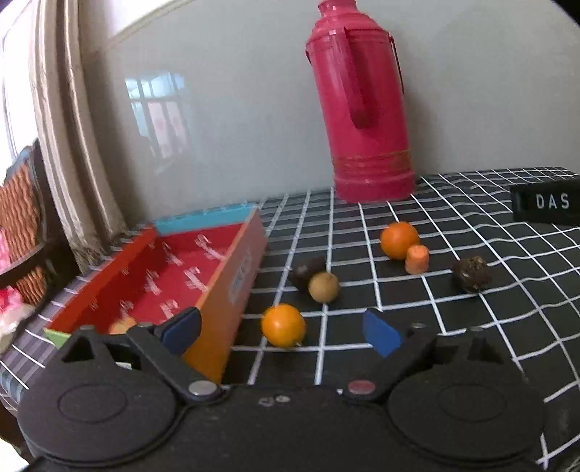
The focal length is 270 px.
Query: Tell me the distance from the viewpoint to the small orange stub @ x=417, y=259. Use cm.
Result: 22.9
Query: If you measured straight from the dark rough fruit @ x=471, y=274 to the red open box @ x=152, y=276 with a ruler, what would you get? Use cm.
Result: 37.6
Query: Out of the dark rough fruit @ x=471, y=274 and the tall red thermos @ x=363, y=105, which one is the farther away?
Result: tall red thermos
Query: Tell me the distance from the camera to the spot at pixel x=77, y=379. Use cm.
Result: 5.0
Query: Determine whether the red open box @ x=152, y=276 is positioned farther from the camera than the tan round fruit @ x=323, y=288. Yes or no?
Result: yes
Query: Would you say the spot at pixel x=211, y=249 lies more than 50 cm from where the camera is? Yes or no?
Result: no
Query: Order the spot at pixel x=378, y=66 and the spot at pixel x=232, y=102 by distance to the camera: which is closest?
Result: spot at pixel x=378, y=66
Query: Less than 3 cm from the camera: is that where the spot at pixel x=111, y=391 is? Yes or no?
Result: no
